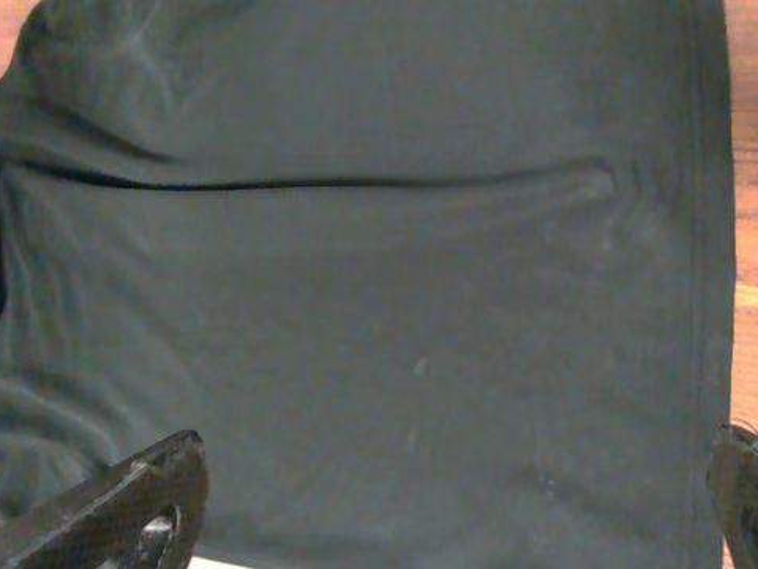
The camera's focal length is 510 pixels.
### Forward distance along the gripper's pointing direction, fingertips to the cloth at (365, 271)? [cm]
It's 22.5 centimeters.

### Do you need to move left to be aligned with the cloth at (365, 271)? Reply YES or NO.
YES

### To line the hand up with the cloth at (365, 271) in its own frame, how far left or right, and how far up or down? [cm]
Go 5.7 centimeters to the left and 5.7 centimeters down.

